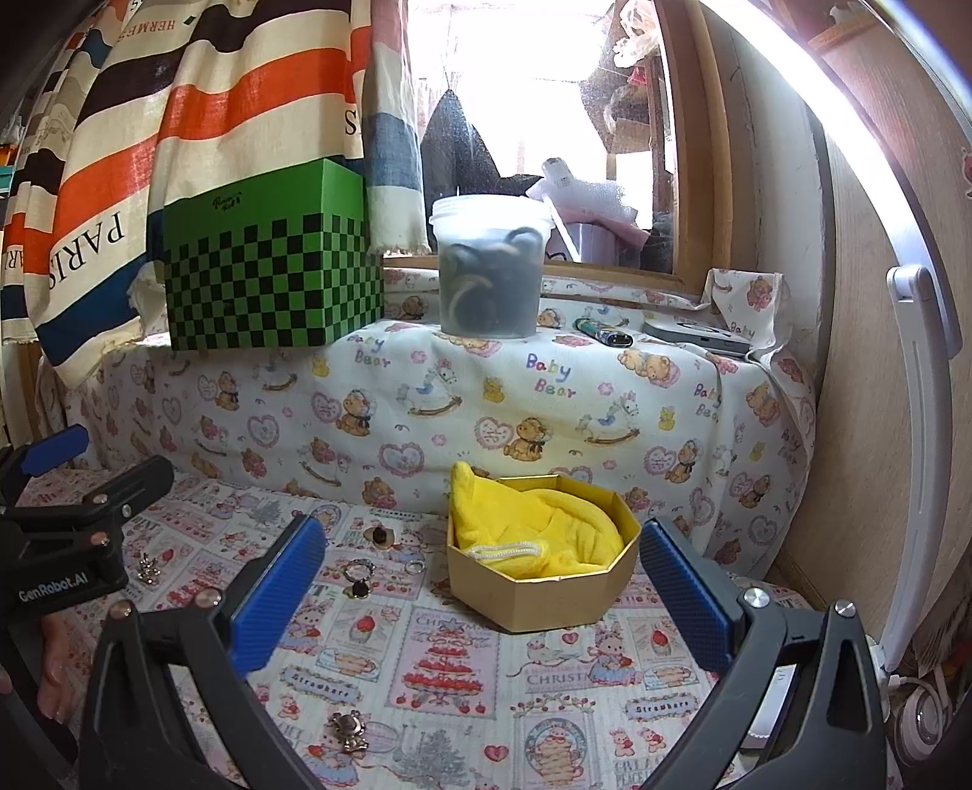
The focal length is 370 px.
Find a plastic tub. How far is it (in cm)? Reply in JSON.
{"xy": [491, 239], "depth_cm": 23.9}
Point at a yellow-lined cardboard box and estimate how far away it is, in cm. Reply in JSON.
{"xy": [558, 601], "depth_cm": 17.3}
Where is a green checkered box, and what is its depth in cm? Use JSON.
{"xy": [268, 262], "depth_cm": 21.4}
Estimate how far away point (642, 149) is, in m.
0.55
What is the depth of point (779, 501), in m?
0.26
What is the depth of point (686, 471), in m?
0.27
